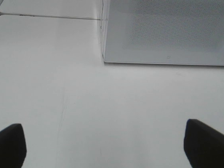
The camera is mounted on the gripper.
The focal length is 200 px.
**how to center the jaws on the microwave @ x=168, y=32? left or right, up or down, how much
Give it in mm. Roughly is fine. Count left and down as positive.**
-153, -26

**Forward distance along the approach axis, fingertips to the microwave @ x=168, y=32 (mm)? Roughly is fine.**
391

